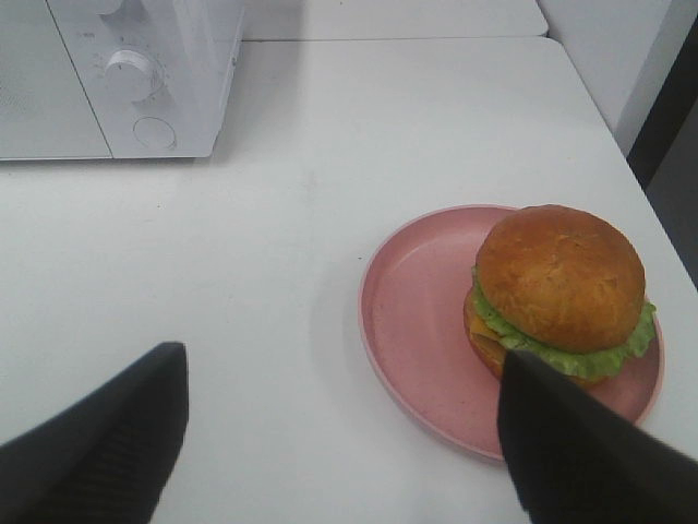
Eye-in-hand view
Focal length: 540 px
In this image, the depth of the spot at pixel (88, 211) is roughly 48.6 centimetres.
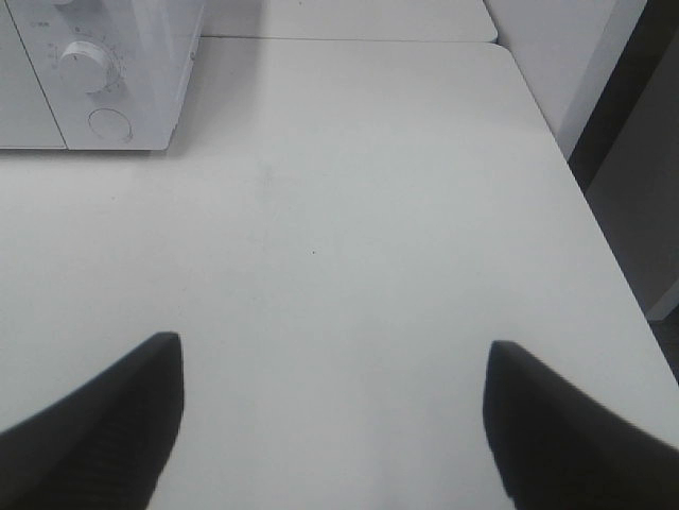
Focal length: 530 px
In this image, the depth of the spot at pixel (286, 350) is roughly 38.5 centimetres.
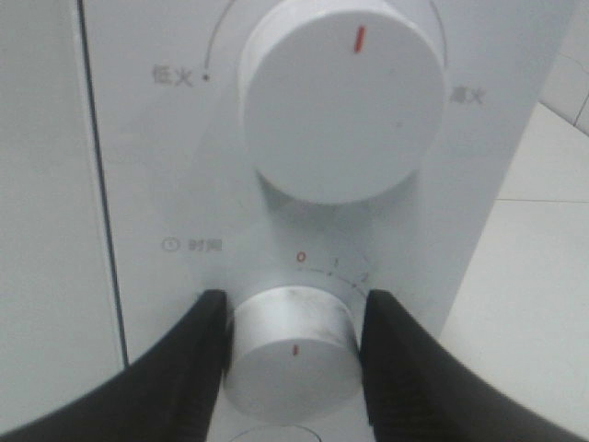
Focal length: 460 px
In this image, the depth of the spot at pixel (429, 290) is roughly 12.8 centimetres.
